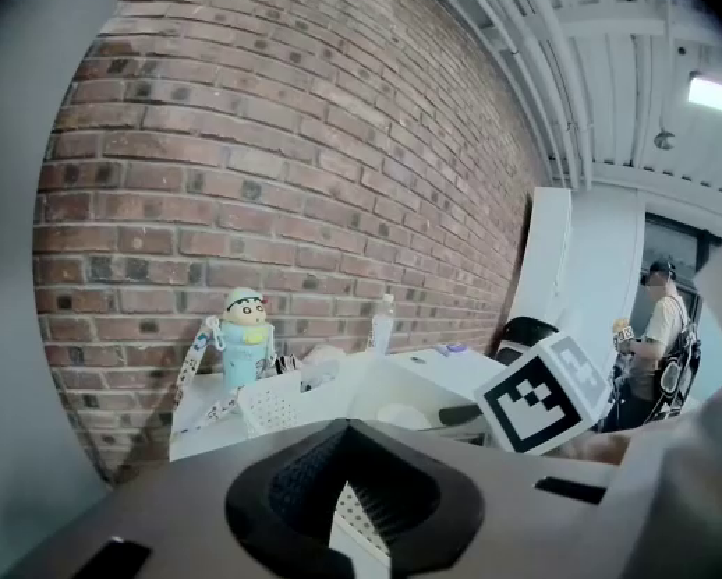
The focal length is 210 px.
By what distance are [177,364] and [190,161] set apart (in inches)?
16.29

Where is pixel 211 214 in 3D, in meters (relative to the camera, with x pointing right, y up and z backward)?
(-0.282, 0.153, -0.344)

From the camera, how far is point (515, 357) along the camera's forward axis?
1.22 m

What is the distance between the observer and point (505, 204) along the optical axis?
1.09 m

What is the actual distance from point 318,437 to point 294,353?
47.0 centimetres

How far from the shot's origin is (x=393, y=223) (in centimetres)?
62.1

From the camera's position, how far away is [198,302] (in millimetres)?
357

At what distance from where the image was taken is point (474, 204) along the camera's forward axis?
34.49 inches

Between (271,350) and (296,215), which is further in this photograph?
(296,215)

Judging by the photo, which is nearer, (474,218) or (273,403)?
(273,403)

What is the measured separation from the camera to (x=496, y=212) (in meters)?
1.04

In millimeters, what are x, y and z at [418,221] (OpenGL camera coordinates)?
(189, 226, -681)

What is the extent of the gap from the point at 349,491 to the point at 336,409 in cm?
13.2

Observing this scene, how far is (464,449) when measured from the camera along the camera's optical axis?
6.3 cm

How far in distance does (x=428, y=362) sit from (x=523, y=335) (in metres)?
0.96

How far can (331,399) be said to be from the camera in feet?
0.99

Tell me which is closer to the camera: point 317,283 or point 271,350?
point 271,350

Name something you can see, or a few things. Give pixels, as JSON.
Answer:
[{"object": "person", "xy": [665, 335]}]
